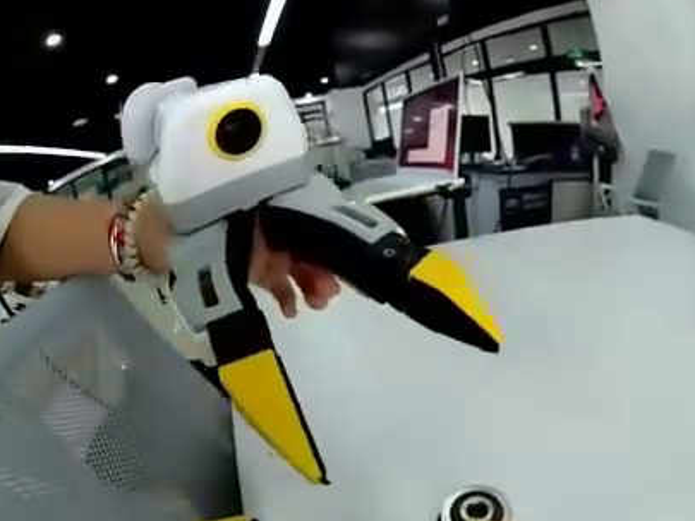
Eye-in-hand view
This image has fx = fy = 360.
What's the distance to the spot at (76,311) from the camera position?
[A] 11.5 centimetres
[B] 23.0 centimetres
B
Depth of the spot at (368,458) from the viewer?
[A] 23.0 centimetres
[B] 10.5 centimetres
A
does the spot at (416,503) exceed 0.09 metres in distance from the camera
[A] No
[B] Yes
B
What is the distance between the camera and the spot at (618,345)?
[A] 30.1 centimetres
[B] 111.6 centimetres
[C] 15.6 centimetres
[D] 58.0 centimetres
A
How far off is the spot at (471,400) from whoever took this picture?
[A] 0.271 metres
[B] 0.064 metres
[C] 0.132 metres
A
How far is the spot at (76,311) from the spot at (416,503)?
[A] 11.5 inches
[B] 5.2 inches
A
